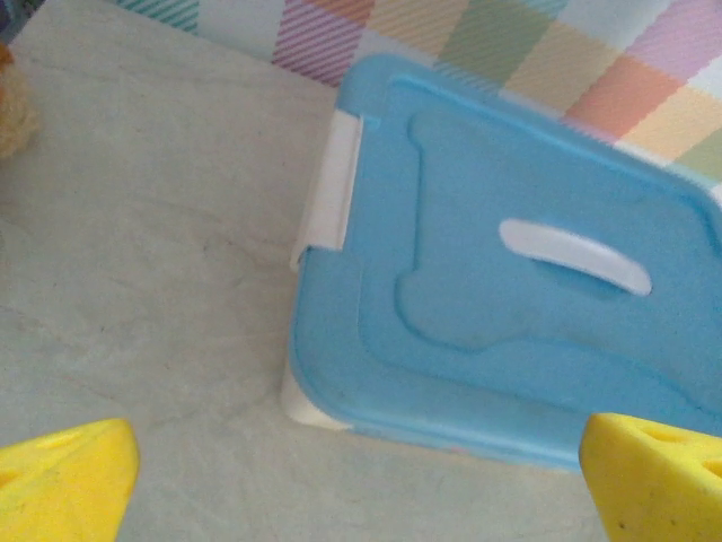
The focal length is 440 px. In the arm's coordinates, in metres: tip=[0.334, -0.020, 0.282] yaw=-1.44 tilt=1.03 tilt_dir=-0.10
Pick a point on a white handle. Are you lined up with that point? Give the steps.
White handle: pixel (575, 255)
Where the gripper would land, going straight down: (220, 505)
Offset right in the picture ≈ 0.172 m
Offset up in the picture ≈ 0.129 m
Picture right, in the arm's axes = (cos(yaw), sin(yaw)) = (cos(-1.44), sin(-1.44)) = (0.130, -0.991)
Picture up, in the arm's axes = (-sin(yaw), cos(yaw)) = (0.991, 0.130)
Move = offset right × picture right + offset up × picture up = 0.172 × (0.130, -0.991) + 0.129 × (0.991, 0.130) = (0.150, -0.154) m
Target = tip + move = (0.334, -0.020) + (0.150, -0.154) = (0.484, -0.174) m
Distance to move = √(0.150² + (-0.154)²) = 0.215 m
Lined up (within 0.02 m)? 0.215 ≥ 0.02, so no
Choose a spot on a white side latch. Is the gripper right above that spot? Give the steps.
White side latch: pixel (336, 182)
Where the gripper would land, going straight down: (220, 505)
Offset right in the picture ≈ 0.019 m
Offset up in the picture ≈ 0.143 m
Picture right, in the arm's axes = (cos(yaw), sin(yaw)) = (cos(-1.44), sin(-1.44)) = (0.130, -0.991)
Picture up, in the arm's axes = (-sin(yaw), cos(yaw)) = (0.991, 0.130)
Move = offset right × picture right + offset up × picture up = 0.019 × (0.130, -0.991) + 0.143 × (0.991, 0.130) = (0.144, 0.000) m
Target = tip + move = (0.334, -0.020) + (0.144, 0.000) = (0.478, -0.020) m
Distance to move = √(0.144² + 0.000²) = 0.144 m
Lined up (within 0.02 m)? 0.144 ≥ 0.02, so no
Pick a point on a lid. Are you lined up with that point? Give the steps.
Lid: pixel (508, 283)
Where the gripper would land, going straight down: (220, 505)
Offset right in the picture ≈ 0.119 m
Offset up in the picture ≈ 0.100 m
Picture right, in the arm's axes = (cos(yaw), sin(yaw)) = (cos(-1.44), sin(-1.44)) = (0.130, -0.991)
Picture up, in the arm's axes = (-sin(yaw), cos(yaw)) = (0.991, 0.130)
Move = offset right × picture right + offset up × picture up = 0.119 × (0.130, -0.991) + 0.100 × (0.991, 0.130) = (0.115, -0.105) m
Target = tip + move = (0.334, -0.020) + (0.115, -0.105) = (0.449, -0.125) m
Distance to move = √(0.115² + (-0.105)²) = 0.156 m
Lined up (within 0.02 m)? 0.156 ≥ 0.02, so no
